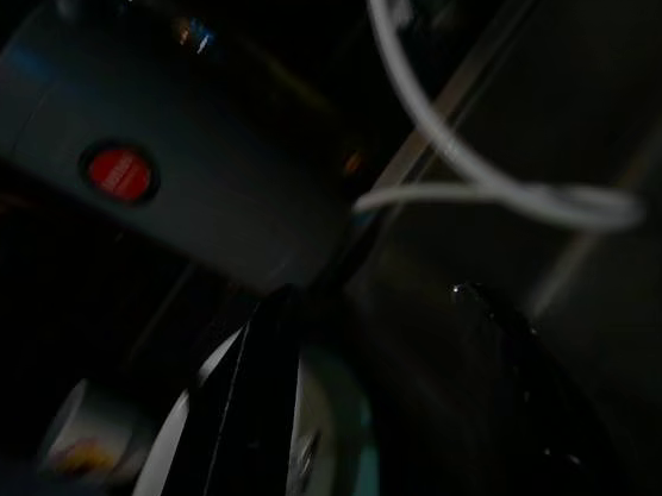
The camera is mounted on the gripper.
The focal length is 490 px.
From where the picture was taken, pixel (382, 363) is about 0.294 metres away.
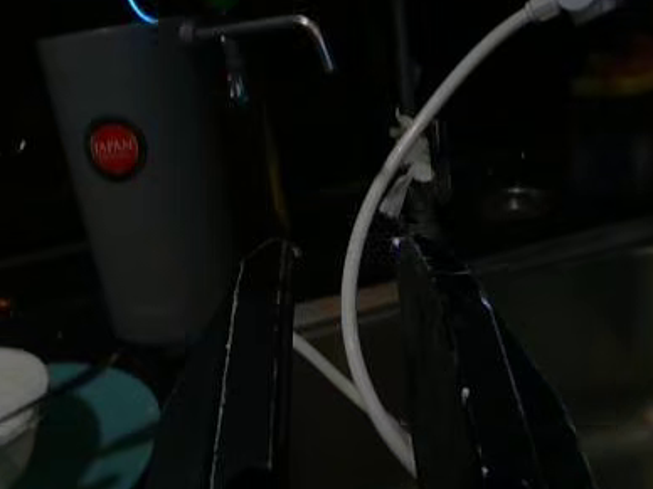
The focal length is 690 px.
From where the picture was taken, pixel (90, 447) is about 0.400 metres away.
